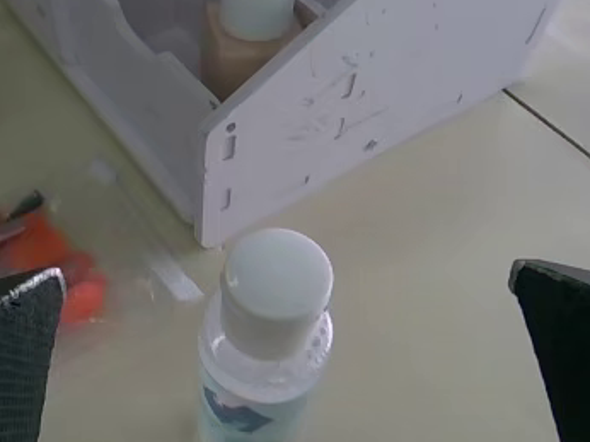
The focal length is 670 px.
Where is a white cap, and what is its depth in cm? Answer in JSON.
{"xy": [277, 275], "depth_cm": 13.8}
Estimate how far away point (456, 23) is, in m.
0.254
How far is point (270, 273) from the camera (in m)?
0.139
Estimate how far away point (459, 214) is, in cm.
28.3
